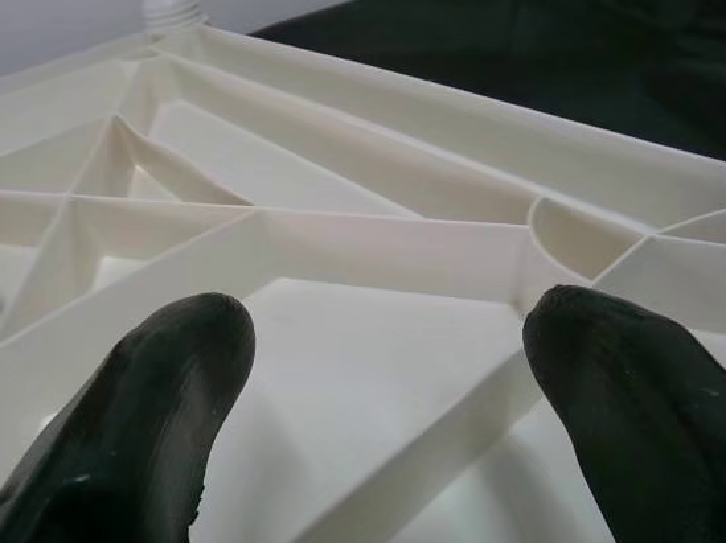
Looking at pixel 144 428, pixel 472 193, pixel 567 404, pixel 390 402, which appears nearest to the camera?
pixel 144 428

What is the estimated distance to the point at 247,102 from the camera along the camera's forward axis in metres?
0.297

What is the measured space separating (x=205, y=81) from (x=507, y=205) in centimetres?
22.0

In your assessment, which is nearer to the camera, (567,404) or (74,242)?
(567,404)

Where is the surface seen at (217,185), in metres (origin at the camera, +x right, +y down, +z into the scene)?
(-0.065, -0.038, 0.238)

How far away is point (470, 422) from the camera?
133mm

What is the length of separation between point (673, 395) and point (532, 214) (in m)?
0.118

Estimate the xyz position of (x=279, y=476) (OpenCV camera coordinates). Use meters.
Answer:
(-0.020, 0.049, 0.127)

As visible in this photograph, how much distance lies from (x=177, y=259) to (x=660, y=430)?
149mm

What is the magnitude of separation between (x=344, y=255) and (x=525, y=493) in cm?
9.5

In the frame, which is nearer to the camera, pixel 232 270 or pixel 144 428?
pixel 144 428

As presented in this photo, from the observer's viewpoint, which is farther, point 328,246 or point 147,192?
point 147,192

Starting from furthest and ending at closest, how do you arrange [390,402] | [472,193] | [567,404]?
1. [472,193]
2. [390,402]
3. [567,404]

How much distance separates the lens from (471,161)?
0.206 metres

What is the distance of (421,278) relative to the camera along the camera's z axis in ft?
0.591

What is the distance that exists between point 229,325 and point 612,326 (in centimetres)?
6.0

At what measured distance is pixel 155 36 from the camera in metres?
0.374

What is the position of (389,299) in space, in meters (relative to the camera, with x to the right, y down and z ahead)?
(0.009, 0.009, 0.182)

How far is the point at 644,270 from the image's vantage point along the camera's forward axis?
14.7cm

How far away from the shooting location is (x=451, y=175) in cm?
20.3

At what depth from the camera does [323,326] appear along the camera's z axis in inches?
6.88

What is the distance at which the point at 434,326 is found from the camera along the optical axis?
0.169 m

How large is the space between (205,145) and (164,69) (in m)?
0.096
